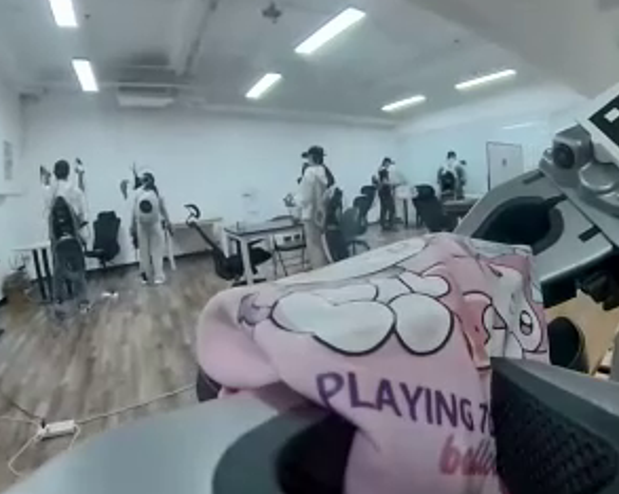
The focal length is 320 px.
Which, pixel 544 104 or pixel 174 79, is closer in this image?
pixel 544 104

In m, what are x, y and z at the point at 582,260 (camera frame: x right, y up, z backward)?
(0.139, -0.012, -0.127)

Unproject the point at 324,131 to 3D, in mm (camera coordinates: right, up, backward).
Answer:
(193, 2143, -5926)

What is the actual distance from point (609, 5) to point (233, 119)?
6214 millimetres

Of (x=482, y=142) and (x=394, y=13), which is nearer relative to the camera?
(x=394, y=13)

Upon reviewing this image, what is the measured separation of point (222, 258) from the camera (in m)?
3.691

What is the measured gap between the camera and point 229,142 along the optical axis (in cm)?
593.3

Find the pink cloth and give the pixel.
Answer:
(402, 395)

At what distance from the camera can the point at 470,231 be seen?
198 mm

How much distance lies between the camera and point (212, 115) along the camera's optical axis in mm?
5768

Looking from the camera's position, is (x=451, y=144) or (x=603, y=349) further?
(x=451, y=144)

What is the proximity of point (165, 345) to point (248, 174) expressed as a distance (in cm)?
385.2

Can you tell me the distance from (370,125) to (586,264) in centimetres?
595.4

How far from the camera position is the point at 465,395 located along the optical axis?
0.292ft

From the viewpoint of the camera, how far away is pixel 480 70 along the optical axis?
396.3cm

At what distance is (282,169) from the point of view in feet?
20.279

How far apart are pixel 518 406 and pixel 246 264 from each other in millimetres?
3569

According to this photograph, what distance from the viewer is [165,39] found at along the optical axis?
4.027 m
